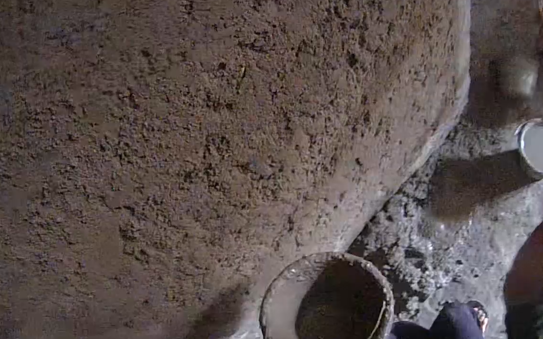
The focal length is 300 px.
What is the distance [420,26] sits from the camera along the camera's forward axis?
0.55 m

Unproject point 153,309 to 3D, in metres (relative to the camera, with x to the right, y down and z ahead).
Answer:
(-0.273, 0.302, 0.567)

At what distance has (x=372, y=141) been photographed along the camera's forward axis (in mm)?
738

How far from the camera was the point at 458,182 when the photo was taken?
3.513ft

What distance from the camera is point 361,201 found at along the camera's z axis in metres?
0.93

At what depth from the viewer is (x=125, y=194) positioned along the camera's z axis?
0.38 meters

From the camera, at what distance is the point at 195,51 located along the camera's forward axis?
32.8 cm

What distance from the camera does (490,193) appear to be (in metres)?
1.00

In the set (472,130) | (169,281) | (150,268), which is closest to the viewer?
(150,268)

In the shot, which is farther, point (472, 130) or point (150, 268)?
point (472, 130)

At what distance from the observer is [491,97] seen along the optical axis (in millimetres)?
1041

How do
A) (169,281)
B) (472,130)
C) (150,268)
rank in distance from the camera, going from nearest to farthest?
(150,268) < (169,281) < (472,130)

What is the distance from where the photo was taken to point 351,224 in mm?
1007

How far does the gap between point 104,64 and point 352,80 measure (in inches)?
17.04

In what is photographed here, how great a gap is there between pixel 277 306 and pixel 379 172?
0.53 meters

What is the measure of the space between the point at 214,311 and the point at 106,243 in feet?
1.52

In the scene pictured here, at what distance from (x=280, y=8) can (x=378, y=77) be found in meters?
0.31

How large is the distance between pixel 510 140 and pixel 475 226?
1.416 ft

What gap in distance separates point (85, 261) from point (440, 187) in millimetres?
1242

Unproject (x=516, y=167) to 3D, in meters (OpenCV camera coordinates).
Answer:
(1.059, -0.047, 0.959)

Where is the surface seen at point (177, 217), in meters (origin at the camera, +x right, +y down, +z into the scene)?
(-0.156, 0.076, 0.465)

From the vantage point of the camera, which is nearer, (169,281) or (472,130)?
(169,281)
